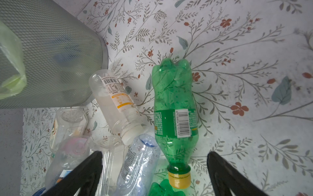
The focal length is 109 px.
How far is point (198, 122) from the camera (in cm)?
17.6
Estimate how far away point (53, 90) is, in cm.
21.6
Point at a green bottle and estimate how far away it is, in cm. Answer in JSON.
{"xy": [174, 108], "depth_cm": 13.6}
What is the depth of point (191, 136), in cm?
13.3
